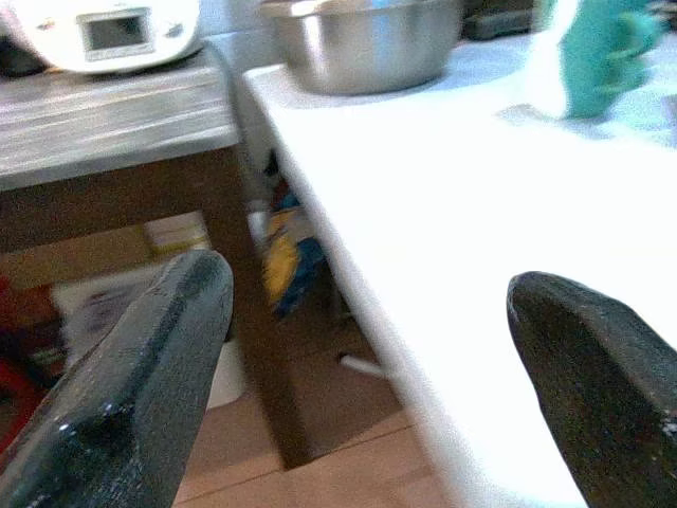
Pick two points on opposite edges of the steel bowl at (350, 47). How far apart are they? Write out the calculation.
Physical span ≈ 19.9 cm
Opposite edges: (280, 47), (452, 47)
Span in the image = 452 − 280 = 172 px
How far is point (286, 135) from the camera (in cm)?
41.3
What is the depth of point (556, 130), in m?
0.357
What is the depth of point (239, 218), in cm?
49.1
